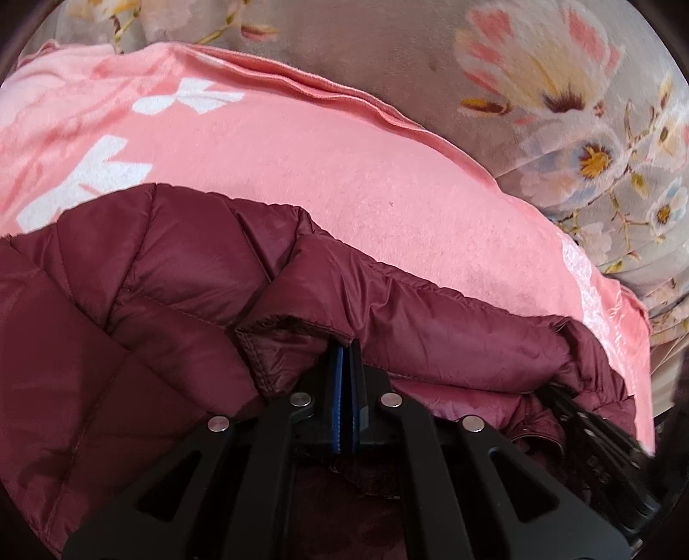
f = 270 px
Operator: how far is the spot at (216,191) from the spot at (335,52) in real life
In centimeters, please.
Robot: 20.1 cm
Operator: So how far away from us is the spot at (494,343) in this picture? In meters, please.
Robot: 0.125 m
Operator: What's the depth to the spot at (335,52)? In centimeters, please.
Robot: 19.8 cm
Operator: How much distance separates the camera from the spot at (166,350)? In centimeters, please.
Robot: 7.6 cm
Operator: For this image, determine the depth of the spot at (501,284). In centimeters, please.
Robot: 18.5 cm
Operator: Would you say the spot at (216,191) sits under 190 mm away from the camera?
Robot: yep
